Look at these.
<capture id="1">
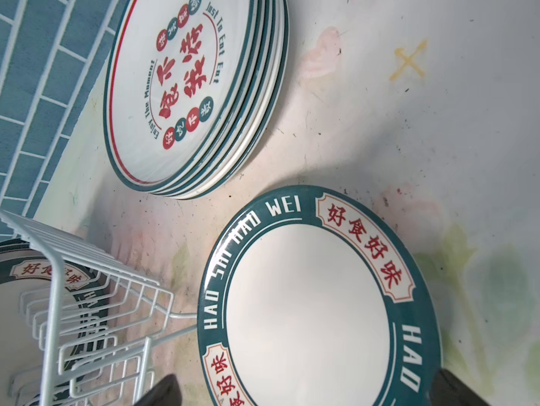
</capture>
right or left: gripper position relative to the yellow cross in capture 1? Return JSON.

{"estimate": "left"}

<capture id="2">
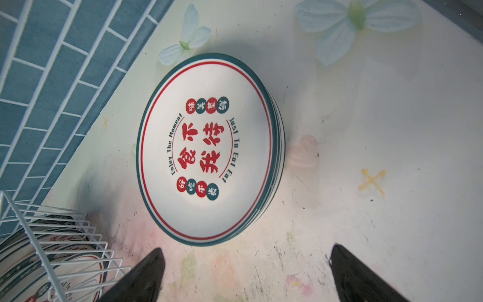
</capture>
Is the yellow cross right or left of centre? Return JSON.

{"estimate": "right"}

